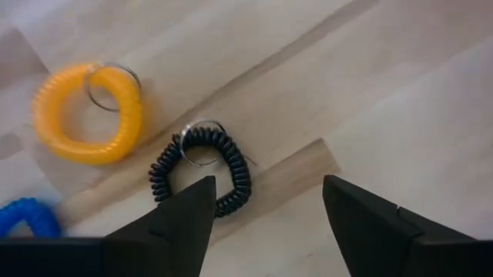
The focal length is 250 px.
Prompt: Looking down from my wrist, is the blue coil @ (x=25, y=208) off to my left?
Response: Yes

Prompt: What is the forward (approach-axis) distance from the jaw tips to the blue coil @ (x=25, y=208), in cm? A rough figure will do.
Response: Approximately 1 centimetre

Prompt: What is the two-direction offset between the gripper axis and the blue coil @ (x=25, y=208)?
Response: 4.9 inches to the left, 0.8 inches down

